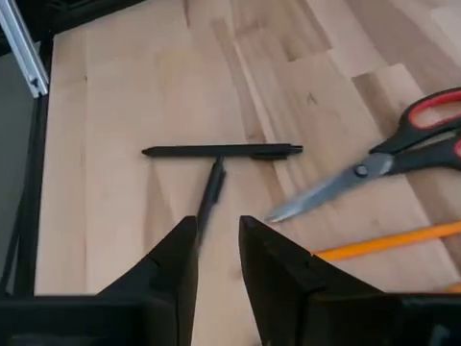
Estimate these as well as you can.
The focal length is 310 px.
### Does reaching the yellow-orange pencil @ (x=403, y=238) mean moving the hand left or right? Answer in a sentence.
In the photo, the yellow-orange pencil @ (x=403, y=238) is found to the right of the gripper.

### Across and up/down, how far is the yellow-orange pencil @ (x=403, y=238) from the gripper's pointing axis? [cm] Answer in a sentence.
The alignment correction needed for the yellow-orange pencil @ (x=403, y=238) in the gripper's frame is 13.2 cm right and 6.0 cm down.

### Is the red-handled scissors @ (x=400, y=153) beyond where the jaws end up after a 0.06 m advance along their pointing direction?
yes

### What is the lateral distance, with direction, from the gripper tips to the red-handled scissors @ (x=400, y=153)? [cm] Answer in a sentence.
The side offset from the fingertips to the red-handled scissors @ (x=400, y=153) works out to 14.4 cm right.

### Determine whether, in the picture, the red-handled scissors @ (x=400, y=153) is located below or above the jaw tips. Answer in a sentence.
The red-handled scissors @ (x=400, y=153) appears above the jaw tips in the picture.

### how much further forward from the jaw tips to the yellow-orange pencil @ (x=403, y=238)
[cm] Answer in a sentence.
The gripper's remaining advance to be level with the yellow-orange pencil @ (x=403, y=238) is 8.5 cm.

